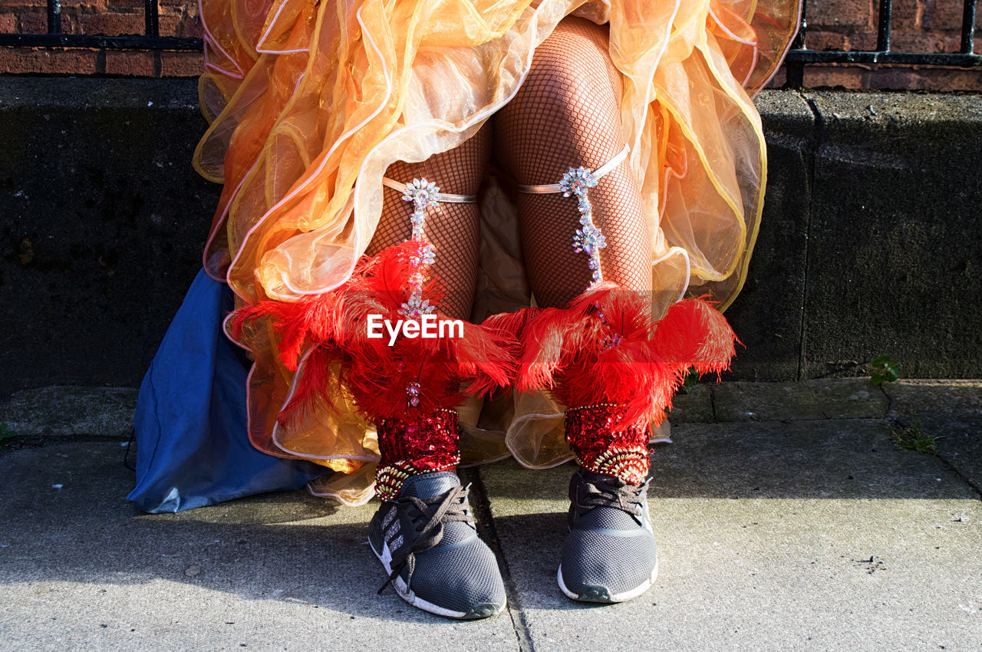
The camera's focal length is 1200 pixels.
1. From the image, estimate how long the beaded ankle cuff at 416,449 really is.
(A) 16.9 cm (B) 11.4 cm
(B)
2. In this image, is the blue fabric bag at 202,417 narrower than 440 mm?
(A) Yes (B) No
(A)
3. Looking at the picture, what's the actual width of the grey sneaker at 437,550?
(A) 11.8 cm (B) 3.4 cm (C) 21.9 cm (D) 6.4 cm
(A)
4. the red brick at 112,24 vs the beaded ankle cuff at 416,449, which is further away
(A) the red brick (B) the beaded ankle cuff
(A)
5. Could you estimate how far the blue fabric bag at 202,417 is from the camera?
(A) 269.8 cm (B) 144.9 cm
(B)
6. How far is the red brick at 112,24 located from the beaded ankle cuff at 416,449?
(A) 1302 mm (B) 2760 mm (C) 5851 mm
(A)
